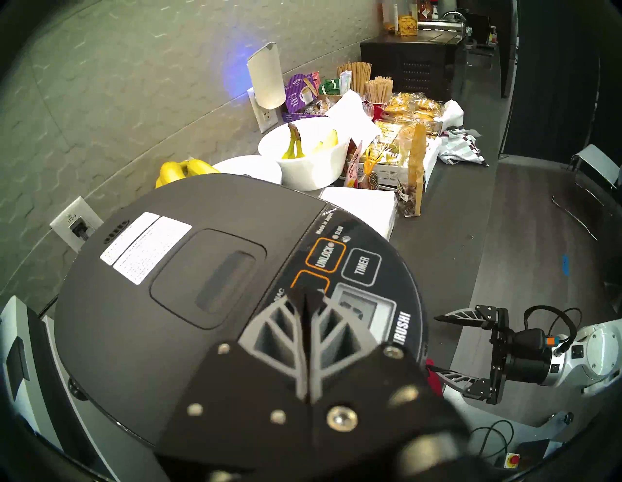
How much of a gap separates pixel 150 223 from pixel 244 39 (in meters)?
0.56

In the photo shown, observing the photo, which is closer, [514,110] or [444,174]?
[444,174]

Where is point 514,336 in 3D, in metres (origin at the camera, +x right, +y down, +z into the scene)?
(0.284, 0.134, 0.278)

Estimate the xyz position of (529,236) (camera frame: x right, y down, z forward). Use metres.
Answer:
(1.583, -0.026, 1.463)

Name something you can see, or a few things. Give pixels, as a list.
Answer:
- button (307, 279)

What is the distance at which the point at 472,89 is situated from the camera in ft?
3.66

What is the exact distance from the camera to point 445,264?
1.582 feet

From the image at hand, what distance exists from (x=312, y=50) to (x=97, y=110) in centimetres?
65.2

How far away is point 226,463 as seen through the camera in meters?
0.04

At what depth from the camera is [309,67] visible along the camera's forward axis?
709mm

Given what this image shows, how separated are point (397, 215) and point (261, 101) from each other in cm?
44.4

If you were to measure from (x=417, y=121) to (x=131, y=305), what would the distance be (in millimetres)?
823

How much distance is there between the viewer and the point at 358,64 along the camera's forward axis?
0.81 meters

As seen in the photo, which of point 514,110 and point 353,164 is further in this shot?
point 514,110

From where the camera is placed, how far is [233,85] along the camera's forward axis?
526 millimetres

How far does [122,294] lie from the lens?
133mm

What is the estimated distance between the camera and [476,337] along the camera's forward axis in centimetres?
110.3

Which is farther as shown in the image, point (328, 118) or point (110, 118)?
point (328, 118)
